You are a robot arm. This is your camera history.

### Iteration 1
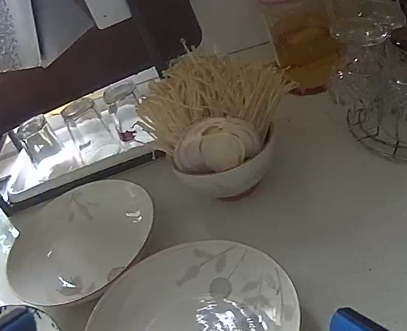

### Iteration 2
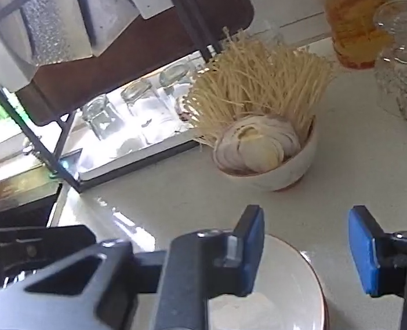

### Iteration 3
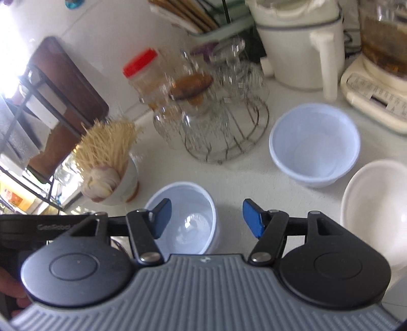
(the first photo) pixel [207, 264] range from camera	0.41 metres
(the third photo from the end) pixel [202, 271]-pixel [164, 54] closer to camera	Pixel [202, 271]
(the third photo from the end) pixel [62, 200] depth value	0.55 metres
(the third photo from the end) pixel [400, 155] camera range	0.47 metres
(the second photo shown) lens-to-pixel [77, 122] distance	0.72 metres
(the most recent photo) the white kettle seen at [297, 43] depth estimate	0.23 metres
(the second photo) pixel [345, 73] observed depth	0.55 metres
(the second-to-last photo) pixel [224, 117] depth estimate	0.45 metres
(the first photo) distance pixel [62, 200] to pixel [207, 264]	0.23 metres
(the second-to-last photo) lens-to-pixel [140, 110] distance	0.63 metres
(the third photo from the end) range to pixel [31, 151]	0.64 metres
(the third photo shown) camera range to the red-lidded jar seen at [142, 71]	0.36 metres
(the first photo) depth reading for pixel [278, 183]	0.50 metres
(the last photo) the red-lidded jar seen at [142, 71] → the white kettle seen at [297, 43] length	0.31 metres
